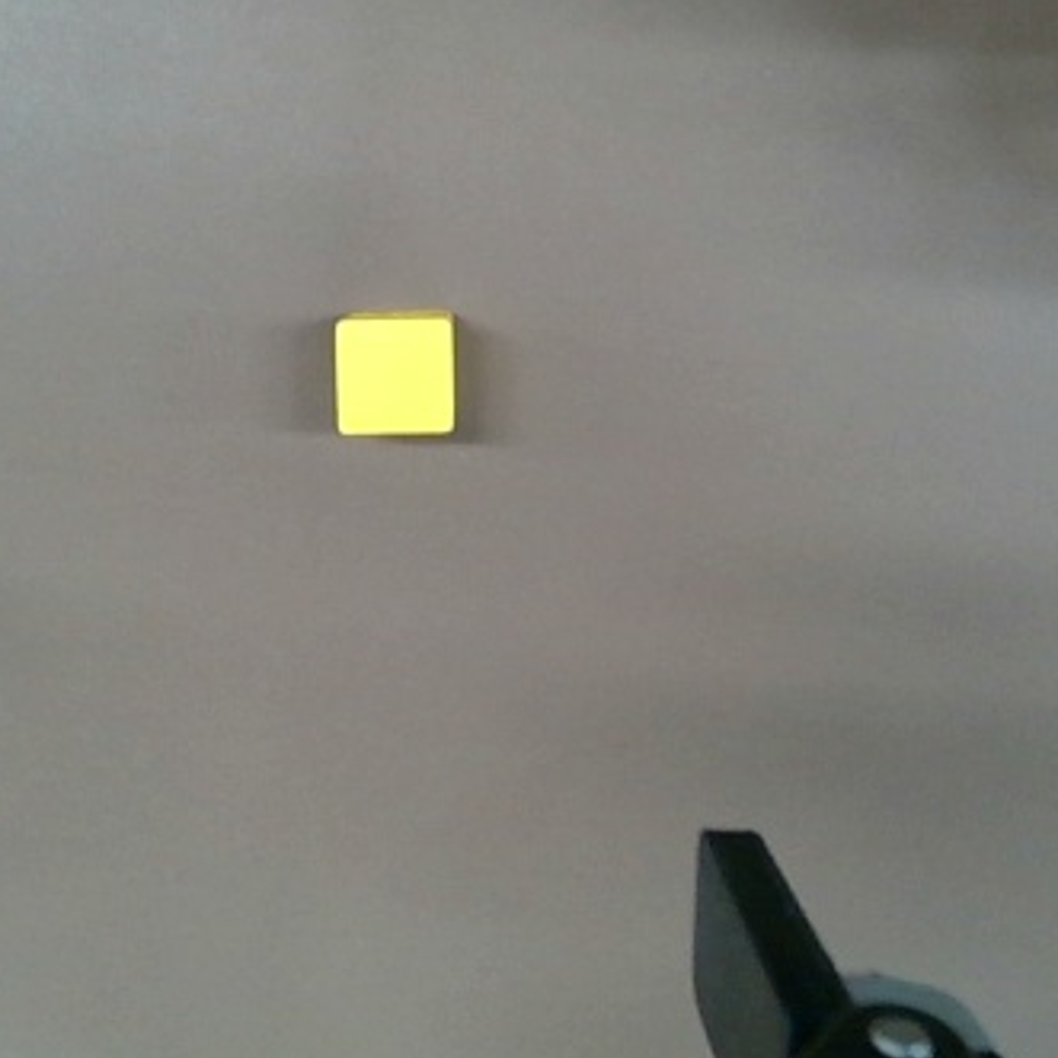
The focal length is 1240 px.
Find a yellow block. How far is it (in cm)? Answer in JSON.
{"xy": [394, 359], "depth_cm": 52.3}
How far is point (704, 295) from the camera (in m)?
0.562
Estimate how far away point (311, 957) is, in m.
0.619
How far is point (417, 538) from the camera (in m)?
0.584
